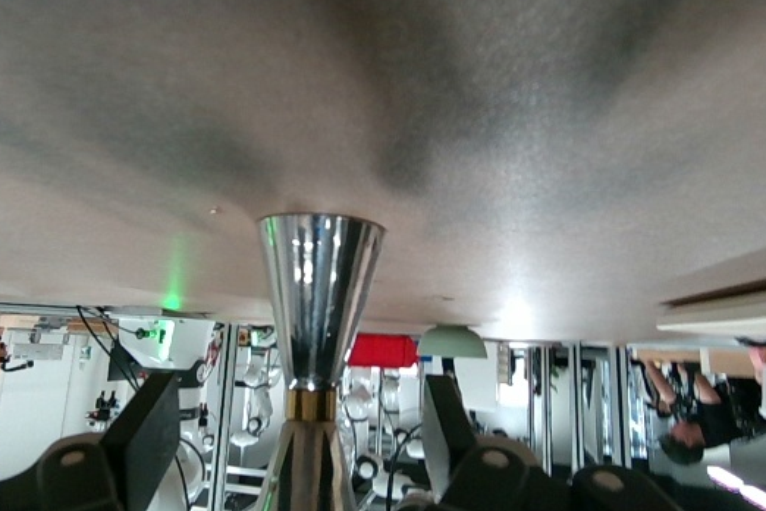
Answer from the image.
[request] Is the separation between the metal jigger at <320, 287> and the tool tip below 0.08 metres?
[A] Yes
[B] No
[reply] A
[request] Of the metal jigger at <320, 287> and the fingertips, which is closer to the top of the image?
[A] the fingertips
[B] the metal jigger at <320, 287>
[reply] B
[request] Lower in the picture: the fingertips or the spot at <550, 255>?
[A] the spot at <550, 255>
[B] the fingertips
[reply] B
